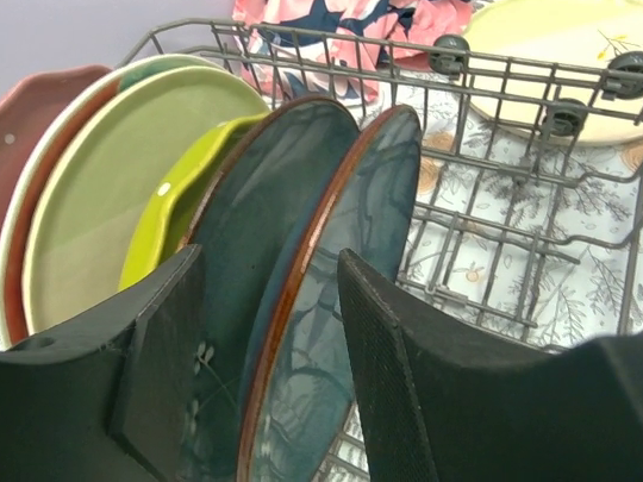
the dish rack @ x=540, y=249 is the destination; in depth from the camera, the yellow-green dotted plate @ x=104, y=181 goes farther
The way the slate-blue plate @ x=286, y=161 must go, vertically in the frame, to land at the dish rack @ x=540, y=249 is down.
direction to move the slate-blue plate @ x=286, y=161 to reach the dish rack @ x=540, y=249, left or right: right
